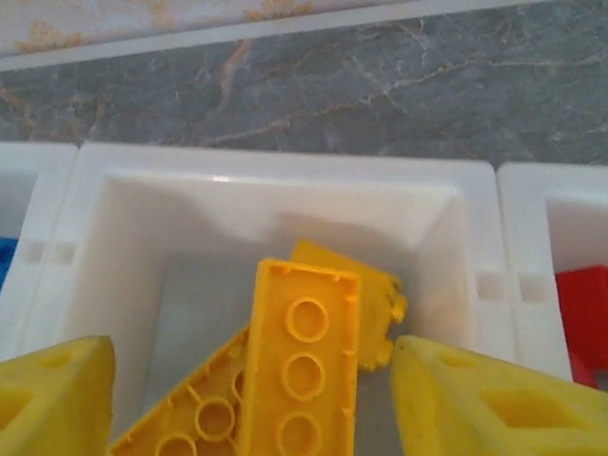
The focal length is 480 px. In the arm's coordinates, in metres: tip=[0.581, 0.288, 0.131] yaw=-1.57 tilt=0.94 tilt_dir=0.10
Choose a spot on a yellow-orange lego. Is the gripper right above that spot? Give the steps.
Yellow-orange lego: at (302, 368)
Going straight down, the gripper lands at: (279, 385)
Error right in the image ≈ 0.006 m
Error up in the image ≈ 0.005 m
Image right, in the arm's axes = (cos(yaw), sin(yaw)) = (cos(-1.57), sin(-1.57)) = (0.001, -1.000)
Image up, in the arm's axes = (-sin(yaw), cos(yaw)) = (1.000, 0.001)
Move = error right × image right + error up × image up = 0.006 × (0.001, -1.000) + 0.005 × (1.000, 0.001) = (0.005, -0.006) m
New position = tip + move = (0.581, 0.288) + (0.005, -0.006) = (0.586, 0.282) m
Length of the move = √(0.005² + (-0.006)²) = 0.008 m
Lined up (within 0.02 m)? 0.008 < 0.02, so yes
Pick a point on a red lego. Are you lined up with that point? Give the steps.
Red lego: at (601, 300)
Going straight down, the gripper lands at: (279, 385)
Error right in the image ≈ 0.100 m
Error up in the image ≈ 0.024 m
Image right, in the arm's axes = (cos(yaw), sin(yaw)) = (cos(-1.57), sin(-1.57)) = (0.001, -1.000)
Image up, in the arm's axes = (-sin(yaw), cos(yaw)) = (1.000, 0.001)
Move = error right × image right + error up × image up = 0.100 × (0.001, -1.000) + 0.024 × (1.000, 0.001) = (0.024, -0.100) m
New position = tip + move = (0.581, 0.288) + (0.024, -0.100) = (0.605, 0.188) m
Length of the move = √(0.024² + (-0.100)²) = 0.103 m
Lined up (within 0.02 m)? 0.103 ≥ 0.02, so no
